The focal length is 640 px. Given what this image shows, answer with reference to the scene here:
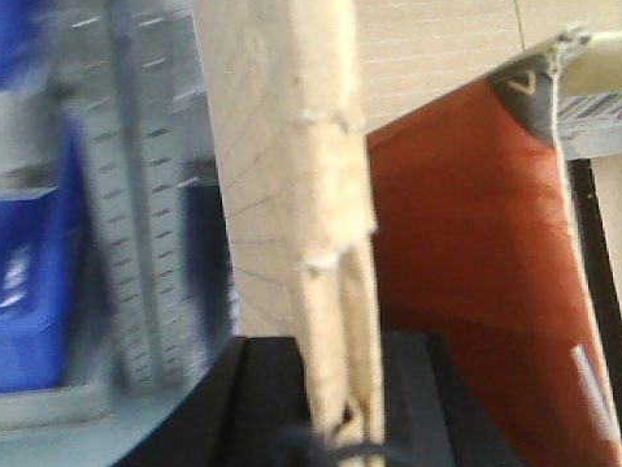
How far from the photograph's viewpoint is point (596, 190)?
1.010ft

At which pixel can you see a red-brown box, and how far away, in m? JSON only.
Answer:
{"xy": [469, 285], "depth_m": 0.164}

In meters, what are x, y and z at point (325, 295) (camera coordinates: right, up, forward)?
(0.002, -0.008, 0.081)

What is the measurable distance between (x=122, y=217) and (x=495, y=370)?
0.74 metres

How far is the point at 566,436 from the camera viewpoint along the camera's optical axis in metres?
0.14

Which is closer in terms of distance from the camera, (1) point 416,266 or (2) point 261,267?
(2) point 261,267

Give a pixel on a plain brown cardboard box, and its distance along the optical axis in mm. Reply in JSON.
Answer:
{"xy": [294, 103], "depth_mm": 79}

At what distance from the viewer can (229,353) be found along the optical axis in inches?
4.08

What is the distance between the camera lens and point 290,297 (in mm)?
93

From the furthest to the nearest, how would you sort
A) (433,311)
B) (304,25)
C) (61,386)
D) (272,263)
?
(61,386)
(433,311)
(272,263)
(304,25)

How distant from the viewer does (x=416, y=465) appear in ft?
0.25

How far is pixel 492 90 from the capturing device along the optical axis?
14.8 centimetres

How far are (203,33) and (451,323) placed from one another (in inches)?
4.27

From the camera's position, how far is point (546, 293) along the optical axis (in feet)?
0.46

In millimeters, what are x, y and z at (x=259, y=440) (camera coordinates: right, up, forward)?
(-7, -26, 84)

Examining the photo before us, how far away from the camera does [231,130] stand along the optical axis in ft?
0.51

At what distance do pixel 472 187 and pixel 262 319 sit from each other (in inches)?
2.32

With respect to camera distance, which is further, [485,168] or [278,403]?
[485,168]
